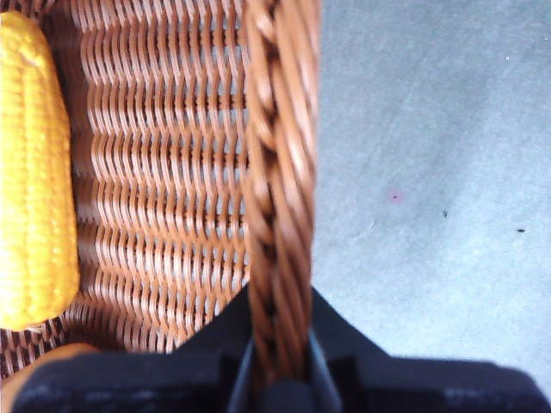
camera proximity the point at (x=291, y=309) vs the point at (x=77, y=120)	the point at (x=291, y=309)
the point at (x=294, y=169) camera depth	82 mm
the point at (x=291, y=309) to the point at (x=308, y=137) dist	39 mm
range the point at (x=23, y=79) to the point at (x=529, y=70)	304 mm
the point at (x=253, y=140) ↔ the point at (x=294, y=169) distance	12 mm
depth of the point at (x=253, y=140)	86 mm
